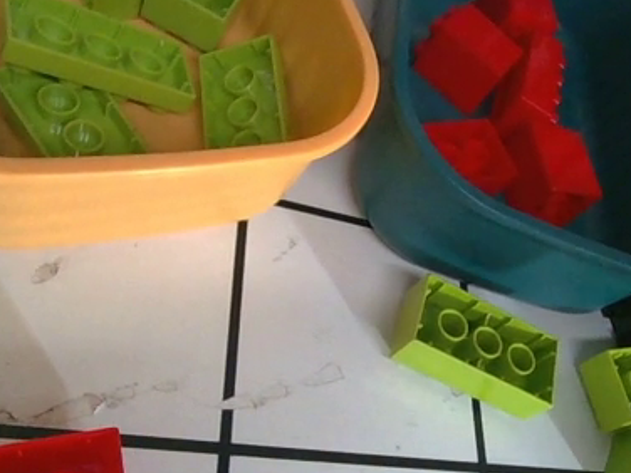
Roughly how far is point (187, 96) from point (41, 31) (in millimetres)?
51

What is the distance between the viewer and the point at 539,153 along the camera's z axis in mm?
299

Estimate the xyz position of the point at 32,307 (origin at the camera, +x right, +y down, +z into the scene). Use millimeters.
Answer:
(-87, 22, 217)

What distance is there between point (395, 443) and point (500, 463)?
0.152ft

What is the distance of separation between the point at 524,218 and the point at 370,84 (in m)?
0.07

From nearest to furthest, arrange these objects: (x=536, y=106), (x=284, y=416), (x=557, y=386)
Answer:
1. (x=284, y=416)
2. (x=557, y=386)
3. (x=536, y=106)

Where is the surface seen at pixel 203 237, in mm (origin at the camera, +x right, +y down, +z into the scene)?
(-40, 1, 252)

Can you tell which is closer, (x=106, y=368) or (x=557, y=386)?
(x=106, y=368)

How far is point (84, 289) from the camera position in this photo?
226 mm

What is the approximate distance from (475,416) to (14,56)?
20.6 cm

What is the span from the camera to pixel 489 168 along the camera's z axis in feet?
0.97

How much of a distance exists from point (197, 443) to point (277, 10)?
0.17 metres

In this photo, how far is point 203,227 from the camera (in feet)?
0.81

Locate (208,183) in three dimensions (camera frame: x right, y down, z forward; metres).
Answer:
(-0.031, -0.015, 0.202)

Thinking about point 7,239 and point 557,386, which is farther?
point 557,386

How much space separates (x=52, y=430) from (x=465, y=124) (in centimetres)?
20.6

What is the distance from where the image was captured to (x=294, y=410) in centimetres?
23.0

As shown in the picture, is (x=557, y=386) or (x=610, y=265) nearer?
(x=610, y=265)

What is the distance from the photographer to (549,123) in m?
0.32

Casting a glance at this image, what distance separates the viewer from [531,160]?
0.30 meters

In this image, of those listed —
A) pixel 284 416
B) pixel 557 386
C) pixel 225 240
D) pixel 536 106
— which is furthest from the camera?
pixel 536 106

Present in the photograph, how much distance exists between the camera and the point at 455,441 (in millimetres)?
246

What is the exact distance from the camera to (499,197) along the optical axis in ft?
1.05
